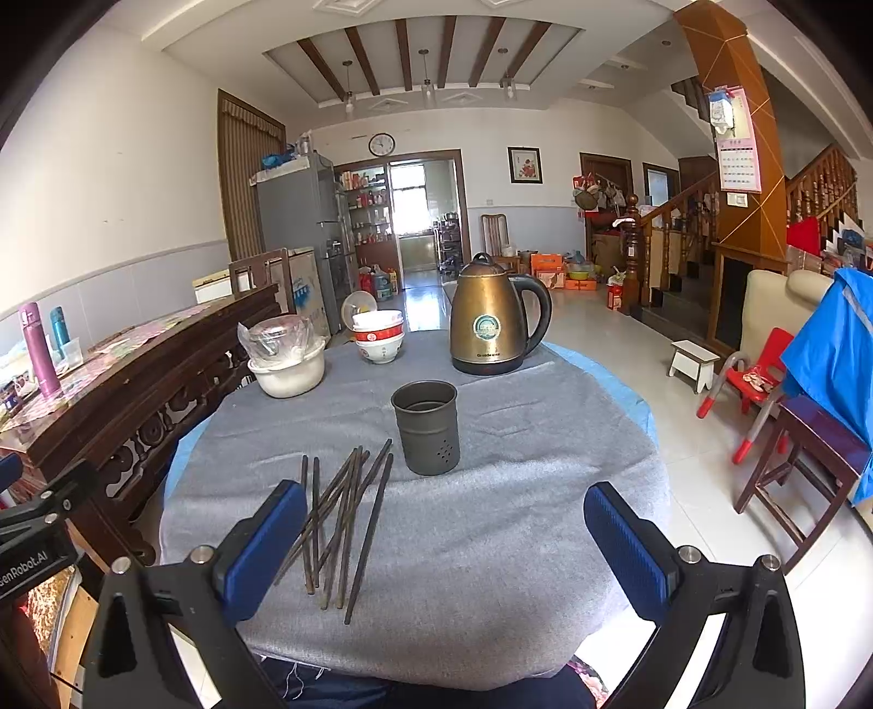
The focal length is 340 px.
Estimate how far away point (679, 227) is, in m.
2.441
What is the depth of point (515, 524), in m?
0.332
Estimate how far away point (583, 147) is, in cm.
380.7
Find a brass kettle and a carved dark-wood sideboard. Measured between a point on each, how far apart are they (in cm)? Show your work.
Brass kettle: at (489, 341), depth ~ 63.6 cm
Carved dark-wood sideboard: at (201, 353), depth ~ 63.9 cm
Gap across the image ~ 65.6 cm
Depth gap = 63.9 - 63.6 = 0.3 cm
Straight-line distance = sqrt(gap across the image**2 + depth gap**2) = sqrt(65.6**2 + 0.3**2) = 65.6 cm
